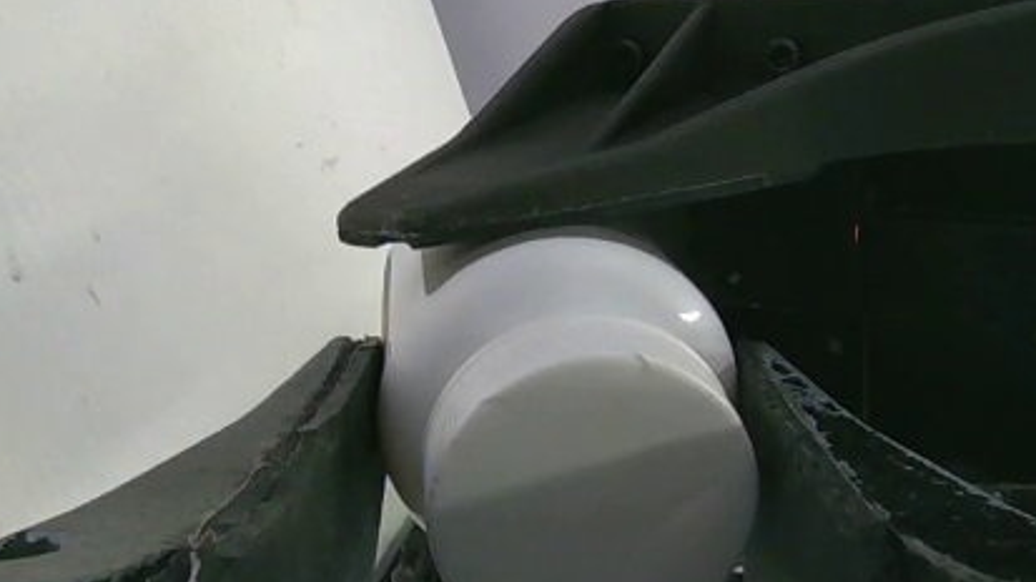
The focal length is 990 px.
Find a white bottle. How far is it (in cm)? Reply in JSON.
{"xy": [570, 457], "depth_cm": 11.1}
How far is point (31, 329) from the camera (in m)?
0.293
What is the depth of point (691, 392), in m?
0.111
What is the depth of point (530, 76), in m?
0.171
